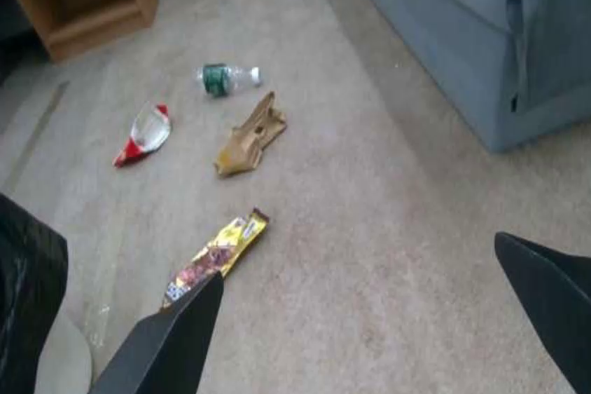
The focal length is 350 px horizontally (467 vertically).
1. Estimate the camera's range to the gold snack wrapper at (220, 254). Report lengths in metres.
about 0.582 m
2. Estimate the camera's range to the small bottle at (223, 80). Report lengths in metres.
about 0.890 m
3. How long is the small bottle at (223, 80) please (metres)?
about 0.162 m
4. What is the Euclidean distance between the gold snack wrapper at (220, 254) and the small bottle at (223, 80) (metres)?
about 0.443 m
